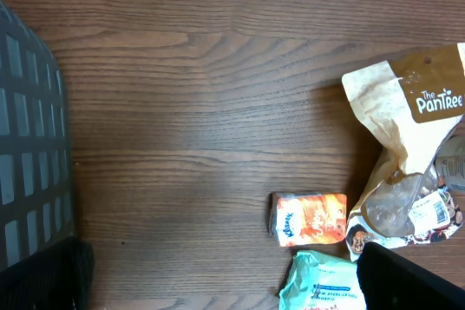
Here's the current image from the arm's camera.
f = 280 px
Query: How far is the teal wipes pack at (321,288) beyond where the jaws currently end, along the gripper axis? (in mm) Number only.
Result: 132
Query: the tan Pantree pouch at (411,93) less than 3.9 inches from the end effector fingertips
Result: no
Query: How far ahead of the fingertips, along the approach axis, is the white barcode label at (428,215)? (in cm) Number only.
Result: 17.3
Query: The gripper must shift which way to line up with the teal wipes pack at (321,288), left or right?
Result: right
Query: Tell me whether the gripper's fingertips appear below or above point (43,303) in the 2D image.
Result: above
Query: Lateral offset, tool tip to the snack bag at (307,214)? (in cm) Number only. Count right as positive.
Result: +8.7
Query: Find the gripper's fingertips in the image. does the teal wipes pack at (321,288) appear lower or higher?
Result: lower
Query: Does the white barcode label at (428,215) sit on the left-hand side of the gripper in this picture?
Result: no
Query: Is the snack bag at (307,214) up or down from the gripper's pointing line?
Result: down
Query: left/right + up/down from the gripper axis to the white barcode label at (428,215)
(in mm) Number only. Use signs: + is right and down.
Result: [+224, +121]
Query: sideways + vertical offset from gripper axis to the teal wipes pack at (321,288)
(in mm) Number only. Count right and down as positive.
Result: [+104, +184]
